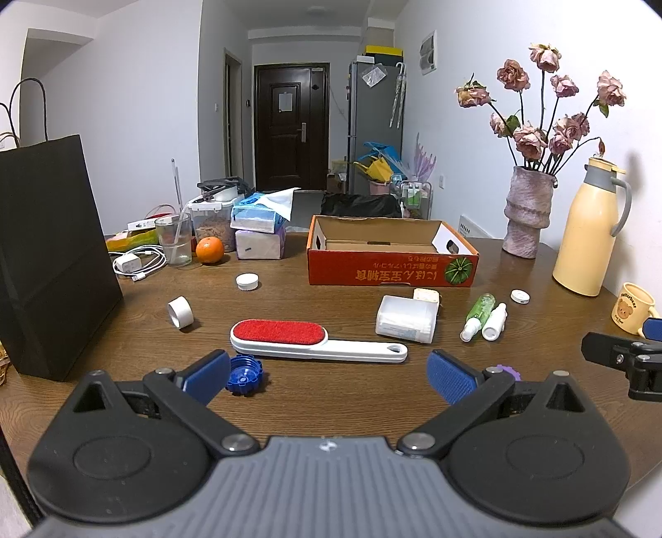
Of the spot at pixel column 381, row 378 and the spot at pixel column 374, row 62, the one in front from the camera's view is the spot at pixel column 381, row 378.
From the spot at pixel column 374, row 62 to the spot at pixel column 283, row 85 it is 7 feet.
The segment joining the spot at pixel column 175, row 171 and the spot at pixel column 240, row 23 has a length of 8 feet.
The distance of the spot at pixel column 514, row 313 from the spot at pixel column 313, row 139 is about 15 feet.
